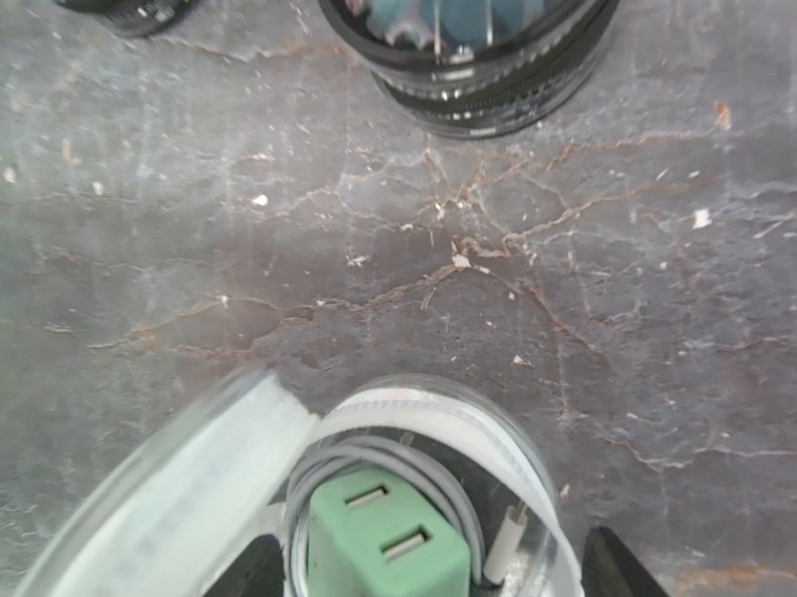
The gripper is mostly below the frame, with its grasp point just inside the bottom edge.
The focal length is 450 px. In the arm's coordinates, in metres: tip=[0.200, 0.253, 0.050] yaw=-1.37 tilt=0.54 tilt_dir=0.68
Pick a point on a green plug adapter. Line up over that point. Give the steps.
Green plug adapter: at (386, 578)
Going straight down, the gripper lands at: (429, 570)
Gap right in the image ~ -0.007 m
Gap up in the image ~ 0.001 m
Image right, in the arm's axes = (cos(yaw), sin(yaw)) = (cos(-1.37), sin(-1.37)) = (0.199, -0.980)
Image up, in the arm's axes = (-sin(yaw), cos(yaw)) = (0.980, 0.199)
Move = gap right * image right + gap up * image up = -0.007 * (0.199, -0.980) + 0.001 * (0.980, 0.199) = (0.000, 0.007) m
Target = tip + move = (0.200, 0.253) + (0.000, 0.007) = (0.200, 0.260) m
Distance to move = sqrt(0.000**2 + 0.007**2) = 0.007 m
Lined up before the move (within 0.02 m)? 0.007 < 0.02, so yes
